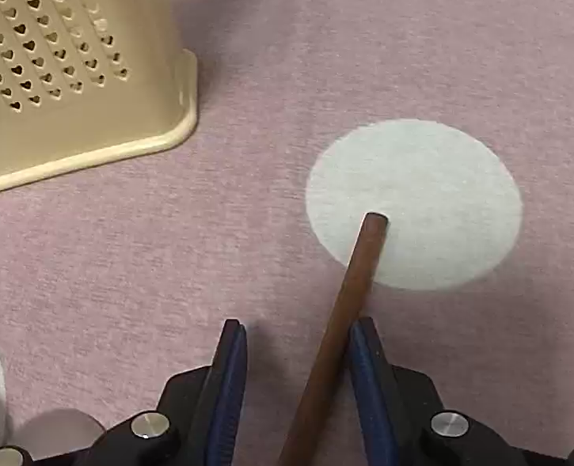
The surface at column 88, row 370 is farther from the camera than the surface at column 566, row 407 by 2.7 cm.
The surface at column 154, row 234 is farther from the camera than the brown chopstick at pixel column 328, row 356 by 3.4 cm.
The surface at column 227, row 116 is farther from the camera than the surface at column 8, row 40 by 5.7 cm.
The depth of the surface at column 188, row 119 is 18.2 cm.
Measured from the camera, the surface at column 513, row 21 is 19.9 cm away.
